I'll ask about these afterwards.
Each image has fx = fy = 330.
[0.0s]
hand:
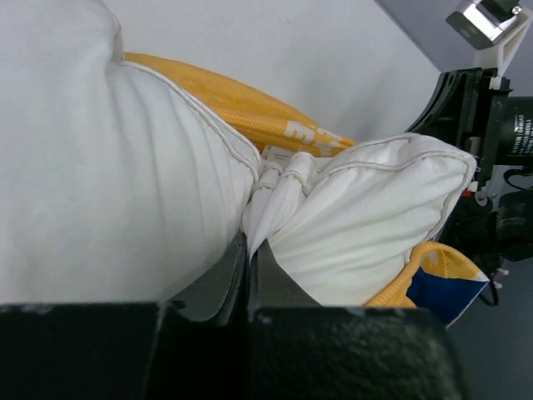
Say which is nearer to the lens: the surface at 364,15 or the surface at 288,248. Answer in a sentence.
It looks like the surface at 288,248 is nearer.
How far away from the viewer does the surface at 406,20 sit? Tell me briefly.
23.4 inches or so.
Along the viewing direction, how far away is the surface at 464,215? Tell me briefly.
Close to 21.0 inches.
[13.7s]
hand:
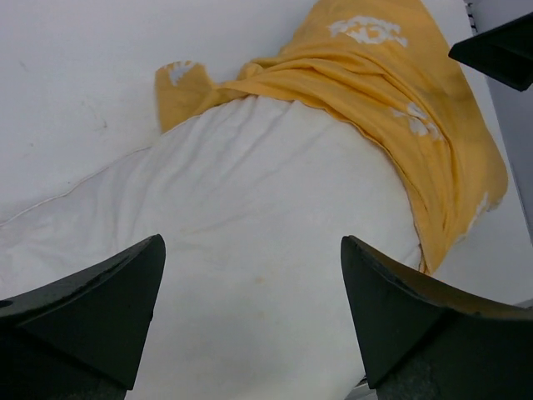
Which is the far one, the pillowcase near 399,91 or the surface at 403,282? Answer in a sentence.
The pillowcase near 399,91, it's more distant.
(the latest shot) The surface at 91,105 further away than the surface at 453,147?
Yes.
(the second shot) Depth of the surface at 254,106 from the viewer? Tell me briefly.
13.6 inches.
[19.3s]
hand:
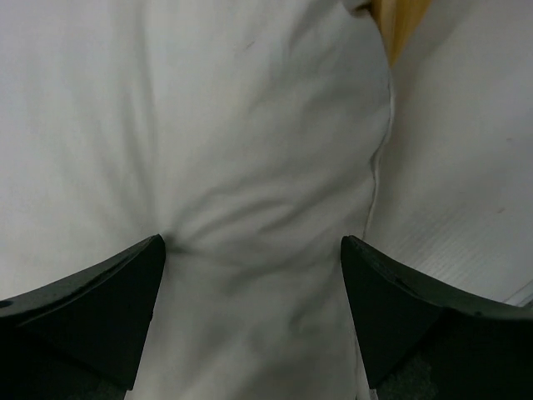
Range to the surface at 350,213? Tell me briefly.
6.3 inches, roughly.
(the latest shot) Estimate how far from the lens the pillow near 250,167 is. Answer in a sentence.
I'd say 5.9 inches.
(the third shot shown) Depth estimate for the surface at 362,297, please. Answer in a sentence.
It's roughly 4.7 inches from the lens.
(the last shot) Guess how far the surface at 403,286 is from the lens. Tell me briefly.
Depth: 3.5 inches.
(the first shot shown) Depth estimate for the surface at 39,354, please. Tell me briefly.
Close to 1.2 inches.
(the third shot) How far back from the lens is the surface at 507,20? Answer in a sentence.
It's about 8.1 inches away.
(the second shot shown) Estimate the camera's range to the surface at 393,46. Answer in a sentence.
I'd say 16.0 inches.
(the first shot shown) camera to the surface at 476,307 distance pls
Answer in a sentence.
Its depth is about 20.7 inches.
